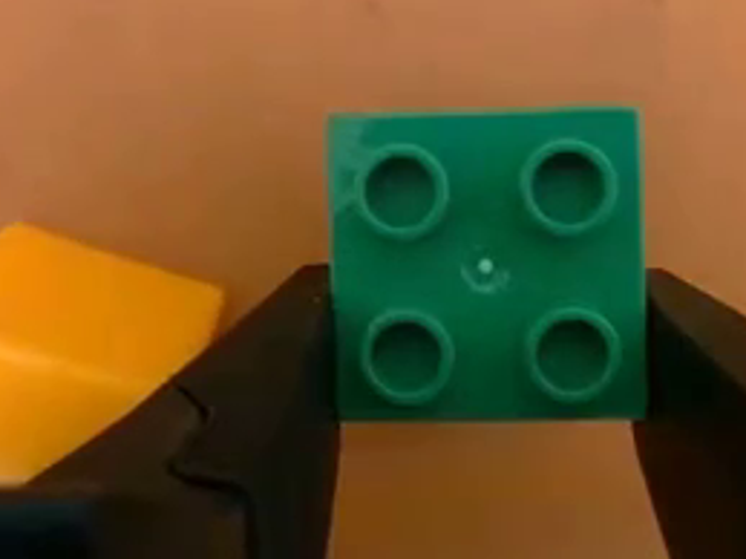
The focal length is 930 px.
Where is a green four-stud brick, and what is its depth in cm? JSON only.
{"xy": [485, 295], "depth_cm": 9.1}
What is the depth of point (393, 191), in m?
0.092
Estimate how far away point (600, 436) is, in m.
0.136
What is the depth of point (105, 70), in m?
0.125
